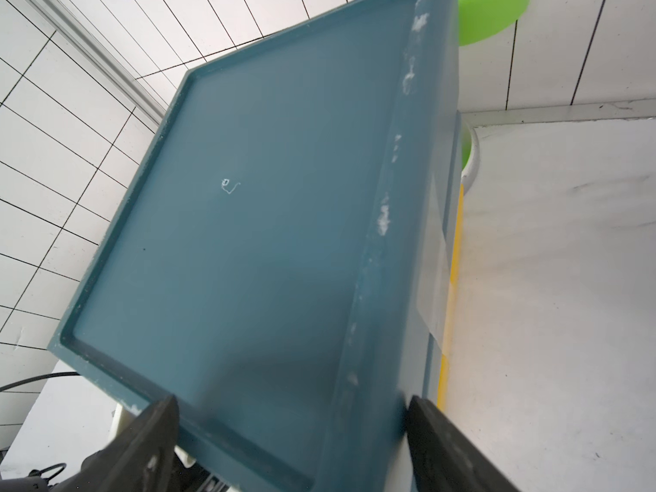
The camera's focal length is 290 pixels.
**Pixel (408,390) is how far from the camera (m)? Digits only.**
0.093

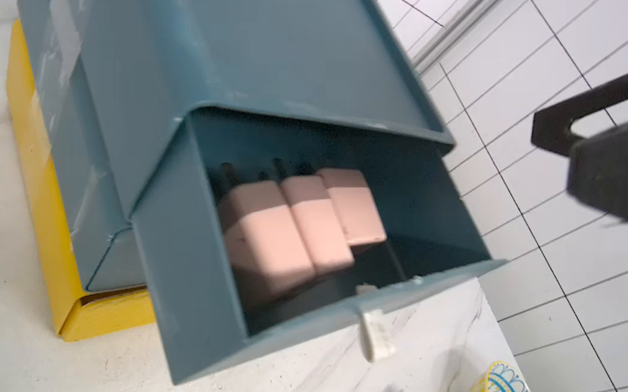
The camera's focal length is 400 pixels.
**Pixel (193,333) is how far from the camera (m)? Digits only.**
0.131

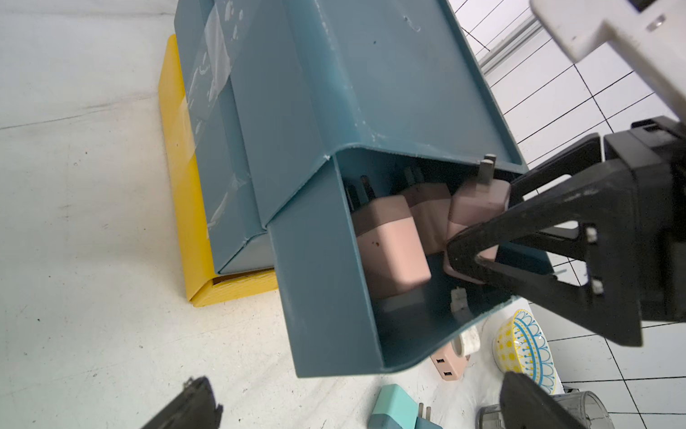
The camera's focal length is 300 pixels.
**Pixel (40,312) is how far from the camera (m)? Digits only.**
0.202

